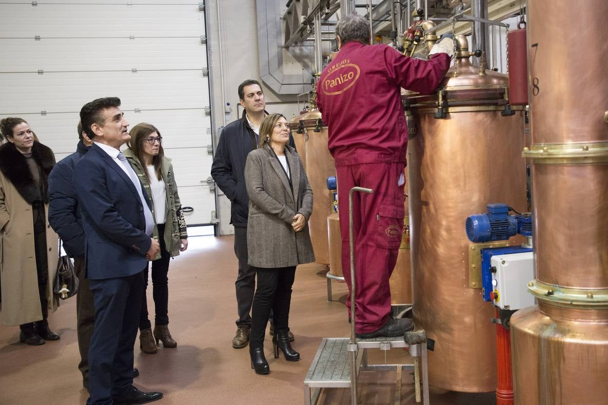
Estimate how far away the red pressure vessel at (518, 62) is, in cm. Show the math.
Edge pixels: (516, 29), (518, 105)
Physical size ~ 26.0 cm
Size in the image = sqrt((518 - 516)**2 + (105 - 29)**2) = 76 px
Focal length ~ 620 px
Depth = focal length * physical size / size in the image = 620 * 26.0 / 76 = 212.1 cm
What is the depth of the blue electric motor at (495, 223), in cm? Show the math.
Edge pixels: (465, 226), (531, 218)
Physical size ~ 27.2 cm
Size in the image = sqrt((531 - 465)**2 + (226 - 218)**2) = 66 px
Depth = focal length * physical size / size in the image = 620 * 27.2 / 66 = 255.5 cm
